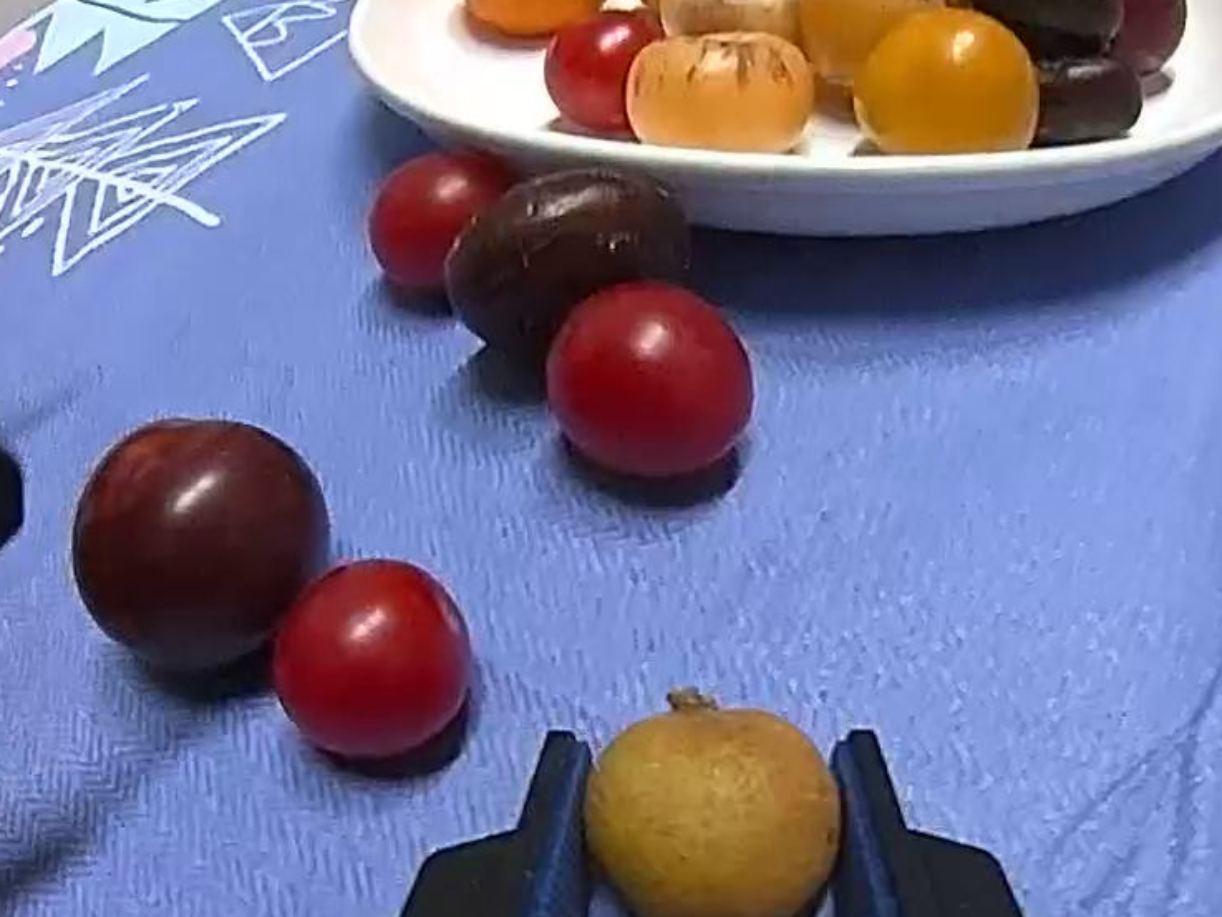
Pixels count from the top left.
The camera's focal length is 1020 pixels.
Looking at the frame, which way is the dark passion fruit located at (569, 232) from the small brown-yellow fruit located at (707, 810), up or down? up
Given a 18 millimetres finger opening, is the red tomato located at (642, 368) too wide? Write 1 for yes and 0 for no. 1
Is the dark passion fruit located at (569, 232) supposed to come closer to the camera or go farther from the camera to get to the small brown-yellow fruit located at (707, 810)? closer
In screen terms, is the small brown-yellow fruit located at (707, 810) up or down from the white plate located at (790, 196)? down
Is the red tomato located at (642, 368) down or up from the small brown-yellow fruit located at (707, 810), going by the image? up
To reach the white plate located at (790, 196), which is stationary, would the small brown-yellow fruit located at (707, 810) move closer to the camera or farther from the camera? farther
